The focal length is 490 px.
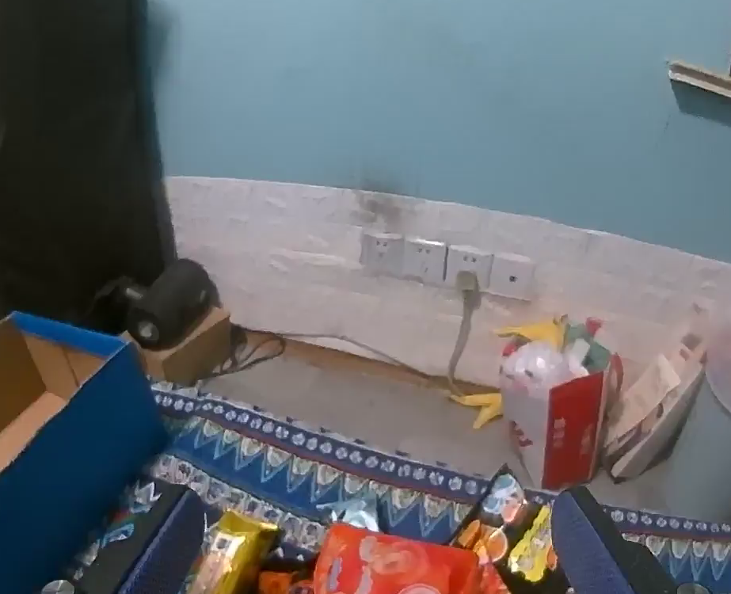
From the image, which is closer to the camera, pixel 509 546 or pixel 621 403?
pixel 509 546

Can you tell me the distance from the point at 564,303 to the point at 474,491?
1.941ft

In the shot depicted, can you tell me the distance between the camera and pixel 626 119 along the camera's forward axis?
680 mm

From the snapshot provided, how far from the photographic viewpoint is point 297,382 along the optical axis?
1.092m

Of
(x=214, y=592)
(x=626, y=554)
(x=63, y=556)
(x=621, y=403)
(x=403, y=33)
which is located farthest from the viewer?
(x=621, y=403)

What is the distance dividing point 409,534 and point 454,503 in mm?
46

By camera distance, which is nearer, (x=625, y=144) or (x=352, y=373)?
(x=625, y=144)

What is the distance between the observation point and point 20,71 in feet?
2.131

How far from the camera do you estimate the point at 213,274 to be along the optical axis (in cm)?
116.5

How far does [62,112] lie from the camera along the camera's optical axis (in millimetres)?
768

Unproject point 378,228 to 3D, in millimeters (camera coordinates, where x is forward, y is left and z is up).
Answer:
(952, -24, 134)

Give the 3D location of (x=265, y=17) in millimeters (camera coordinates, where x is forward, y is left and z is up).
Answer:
(819, 191, 543)

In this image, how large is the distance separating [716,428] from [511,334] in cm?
39.9

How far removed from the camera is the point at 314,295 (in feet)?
3.568

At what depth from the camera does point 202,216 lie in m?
1.096

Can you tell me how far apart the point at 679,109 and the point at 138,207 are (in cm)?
109.6

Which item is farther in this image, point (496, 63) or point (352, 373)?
point (352, 373)

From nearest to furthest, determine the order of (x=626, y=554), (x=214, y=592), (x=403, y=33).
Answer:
(x=626, y=554)
(x=214, y=592)
(x=403, y=33)

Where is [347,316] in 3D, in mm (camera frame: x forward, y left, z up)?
(1080, 40, -42)

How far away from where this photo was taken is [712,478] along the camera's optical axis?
65.1 centimetres

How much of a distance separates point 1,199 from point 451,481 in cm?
86.6

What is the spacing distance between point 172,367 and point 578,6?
41.16 inches

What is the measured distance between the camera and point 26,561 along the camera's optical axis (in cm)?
26.1
